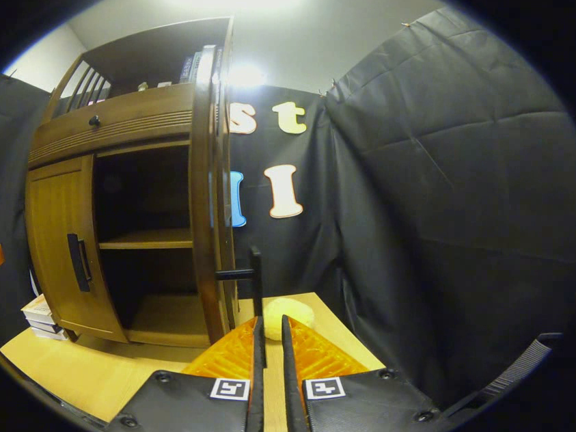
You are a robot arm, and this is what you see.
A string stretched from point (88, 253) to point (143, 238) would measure 138 mm.
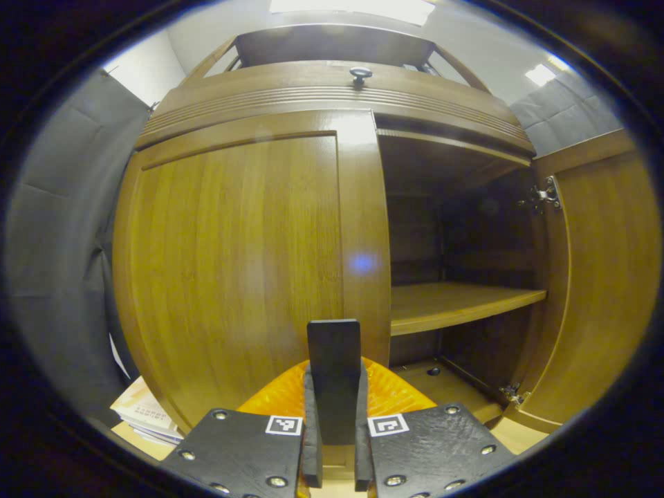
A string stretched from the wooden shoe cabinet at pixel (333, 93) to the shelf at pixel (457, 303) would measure 334 mm.
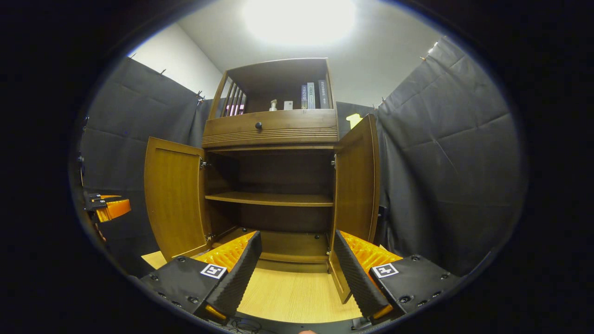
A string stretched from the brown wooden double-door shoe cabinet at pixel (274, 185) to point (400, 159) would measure 923 mm.
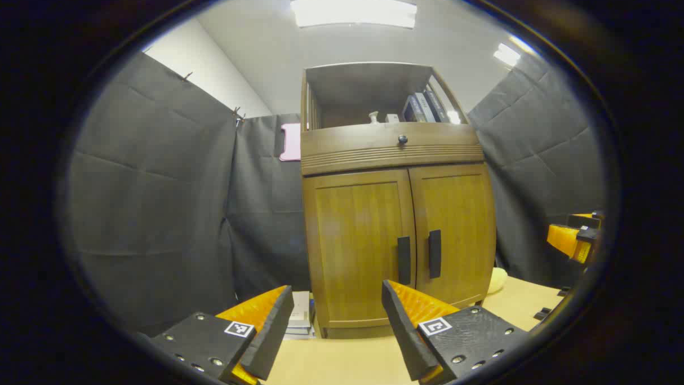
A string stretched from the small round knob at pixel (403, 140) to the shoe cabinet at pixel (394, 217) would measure 251 mm.
